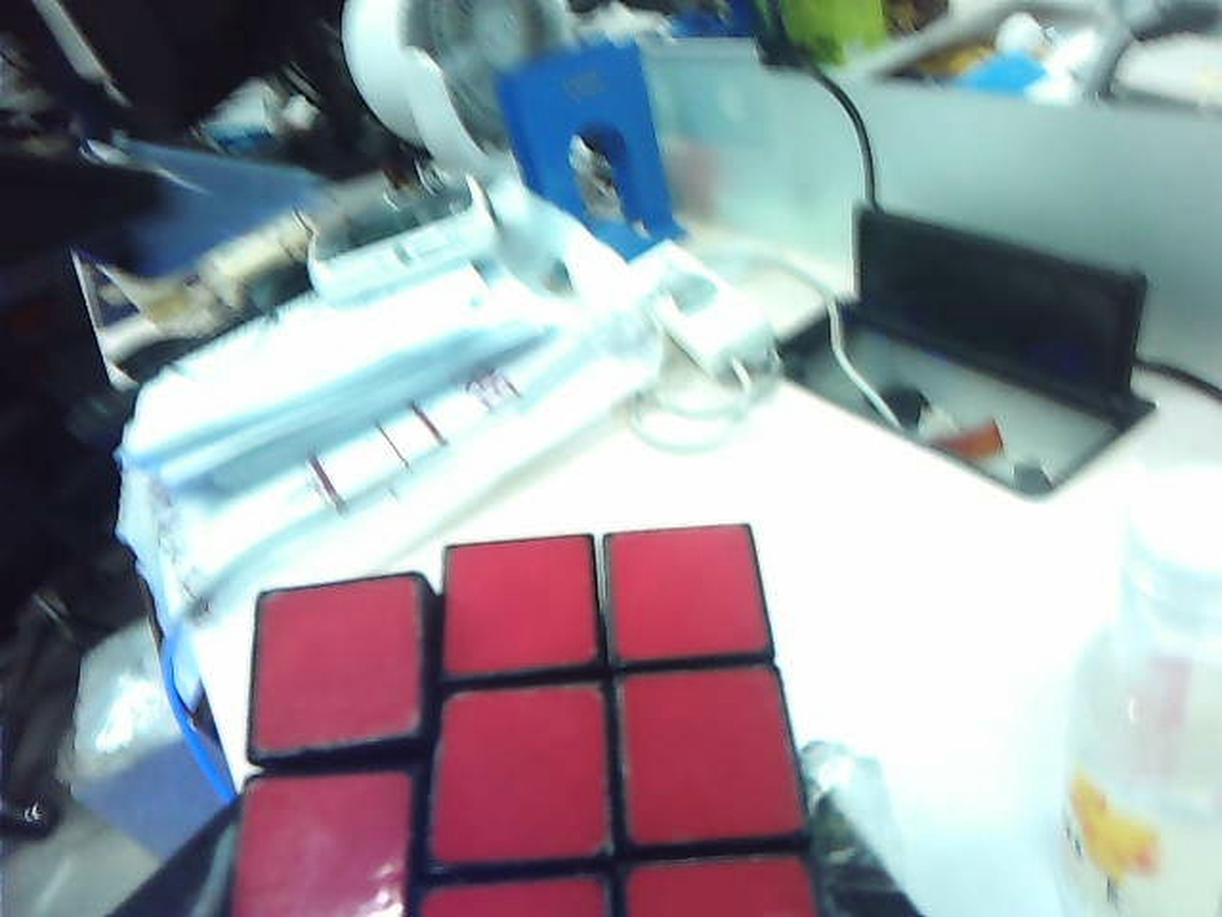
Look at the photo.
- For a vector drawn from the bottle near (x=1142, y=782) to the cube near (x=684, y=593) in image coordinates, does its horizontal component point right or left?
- left
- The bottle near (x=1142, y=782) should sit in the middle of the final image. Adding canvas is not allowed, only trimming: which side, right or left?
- left
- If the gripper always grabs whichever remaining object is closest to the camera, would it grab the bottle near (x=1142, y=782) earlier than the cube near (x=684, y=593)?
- no
